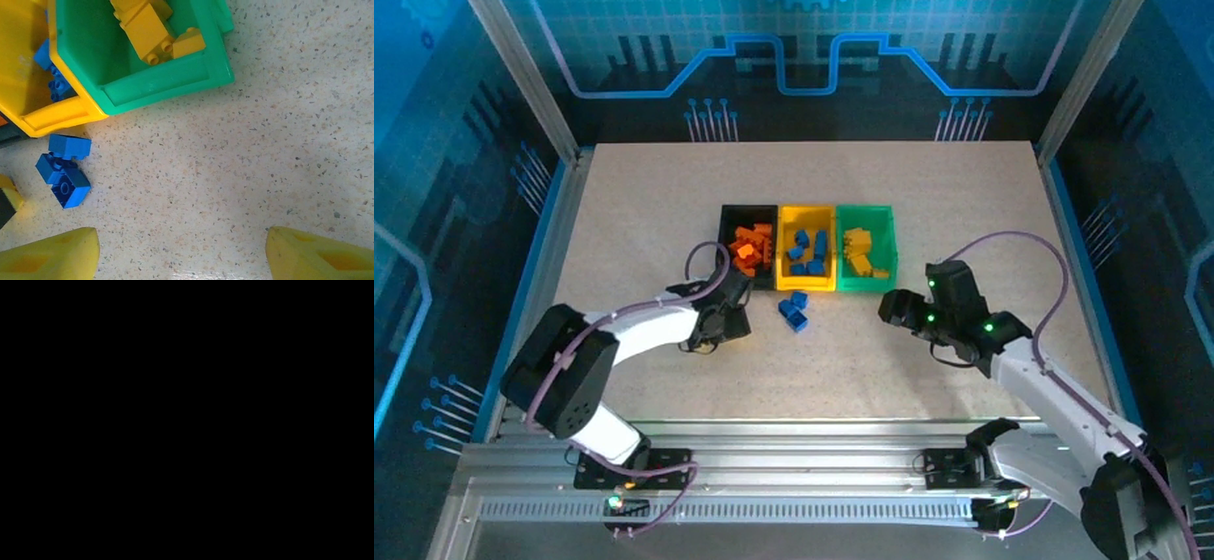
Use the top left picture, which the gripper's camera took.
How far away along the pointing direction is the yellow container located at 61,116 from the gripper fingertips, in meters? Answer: 0.163 m more.
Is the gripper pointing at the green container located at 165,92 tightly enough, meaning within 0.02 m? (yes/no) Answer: no
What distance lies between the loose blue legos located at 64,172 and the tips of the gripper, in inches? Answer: 8.4 in in a straight line.
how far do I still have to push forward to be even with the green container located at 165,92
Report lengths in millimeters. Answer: It's 121 mm.
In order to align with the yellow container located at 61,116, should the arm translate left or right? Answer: From what I can see, left.
